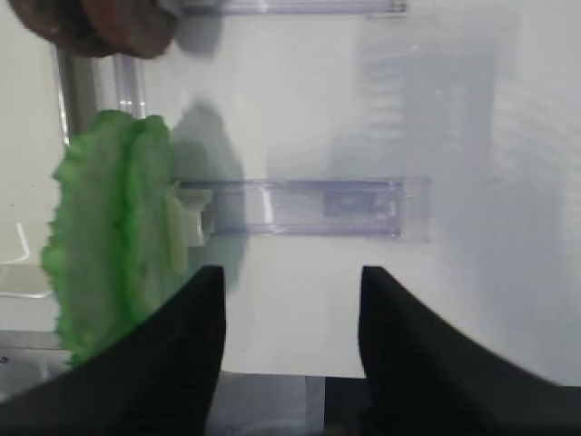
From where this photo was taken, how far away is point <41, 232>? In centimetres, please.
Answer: It's about 28.0 cm away.
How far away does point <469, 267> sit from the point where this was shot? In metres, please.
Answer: Depth: 0.274 m.
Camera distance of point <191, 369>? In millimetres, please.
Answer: I'd say 88 mm.
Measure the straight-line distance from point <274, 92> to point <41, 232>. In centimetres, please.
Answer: approx 17.0 cm
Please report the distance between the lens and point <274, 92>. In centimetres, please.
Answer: The camera is 25.5 cm from point <274, 92>.
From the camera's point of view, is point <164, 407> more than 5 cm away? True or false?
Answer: True.
